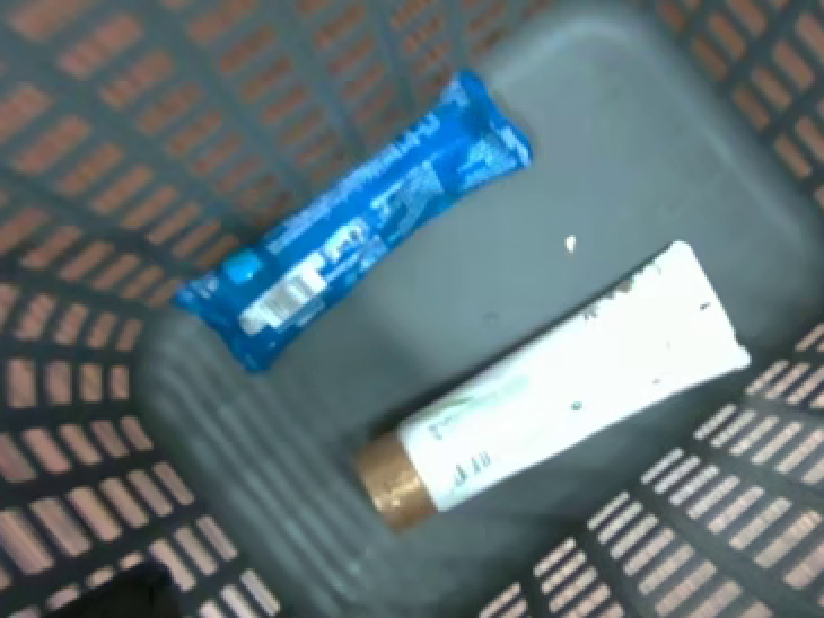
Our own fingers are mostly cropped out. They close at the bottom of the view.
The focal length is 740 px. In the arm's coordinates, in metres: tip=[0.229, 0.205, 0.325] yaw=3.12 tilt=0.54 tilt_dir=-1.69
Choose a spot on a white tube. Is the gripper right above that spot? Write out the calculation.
White tube: at (565, 377)
Going straight down, the gripper lands at: (477, 455)
Error right in the image ≈ 0.045 m
Error up in the image ≈ 0.039 m
Image right, in the arm's axes = (cos(yaw), sin(yaw)) = (cos(3.12), sin(3.12)) = (-1.000, 0.022)
Image up, in the arm's axes = (-sin(yaw), cos(yaw)) = (-0.022, -1.000)
Move = error right · image right + error up · image up = 0.045 · (-1.000, 0.022) + 0.039 · (-0.022, -1.000) = (-0.046, -0.038) m
Target = tip + move = (0.229, 0.205) + (-0.046, -0.038) = (0.183, 0.167) m
Distance to move = √((-0.046)² + (-0.038)²) = 0.060 m
Lined up (within 0.02 m)? 0.060 ≥ 0.02, so no
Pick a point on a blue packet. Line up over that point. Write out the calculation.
Blue packet: at (353, 222)
Going straight down, the gripper lands at: (477, 455)
Error right in the image ≈ -0.064 m
Error up in the image ≈ 0.117 m
Image right, in the arm's axes = (cos(yaw), sin(yaw)) = (cos(3.12), sin(3.12)) = (-1.000, 0.022)
Image up, in the arm's axes = (-sin(yaw), cos(yaw)) = (-0.022, -1.000)
Move = error right · image right + error up · image up = -0.064 · (-1.000, 0.022) + 0.117 · (-0.022, -1.000) = (0.061, -0.118) m
Target = tip + move = (0.229, 0.205) + (0.061, -0.118) = (0.290, 0.087) m
Distance to move = √(0.061² + (-0.118)²) = 0.133 m
Lined up already (within 0.02 m)? 0.133 ≥ 0.02, so no
